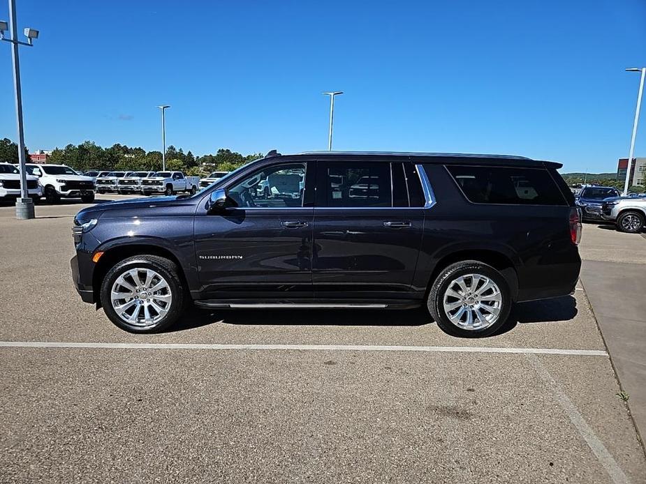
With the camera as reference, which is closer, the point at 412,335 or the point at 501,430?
the point at 501,430

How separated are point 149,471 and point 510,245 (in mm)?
3749

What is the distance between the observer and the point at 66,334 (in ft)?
15.6

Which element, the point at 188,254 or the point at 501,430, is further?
the point at 188,254

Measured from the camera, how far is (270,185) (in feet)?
15.8

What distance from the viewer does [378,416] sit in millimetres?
3258

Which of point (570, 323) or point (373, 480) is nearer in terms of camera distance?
point (373, 480)

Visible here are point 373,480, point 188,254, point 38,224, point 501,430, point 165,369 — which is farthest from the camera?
point 38,224

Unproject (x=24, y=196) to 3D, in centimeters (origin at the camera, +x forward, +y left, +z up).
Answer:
(1564, 973, 149)

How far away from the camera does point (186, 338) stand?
4.69 metres

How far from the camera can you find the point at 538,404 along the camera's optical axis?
3.46 m

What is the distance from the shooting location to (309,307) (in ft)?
15.6

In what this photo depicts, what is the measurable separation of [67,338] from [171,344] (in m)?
1.05

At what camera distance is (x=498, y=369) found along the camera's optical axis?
4.09 meters

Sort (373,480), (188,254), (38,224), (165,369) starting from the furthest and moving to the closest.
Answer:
1. (38,224)
2. (188,254)
3. (165,369)
4. (373,480)

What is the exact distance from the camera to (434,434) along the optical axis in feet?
10.0

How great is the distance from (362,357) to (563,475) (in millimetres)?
1935

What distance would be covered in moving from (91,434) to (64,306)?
10.6 feet

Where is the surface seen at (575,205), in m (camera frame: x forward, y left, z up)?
(4.98, -2.63, 0.38)

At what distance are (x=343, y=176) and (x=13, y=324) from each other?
3.78 m

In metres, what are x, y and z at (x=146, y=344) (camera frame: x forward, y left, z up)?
(4.53, 1.67, -0.97)

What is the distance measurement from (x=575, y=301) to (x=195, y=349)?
500cm

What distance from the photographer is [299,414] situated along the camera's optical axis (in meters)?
3.26
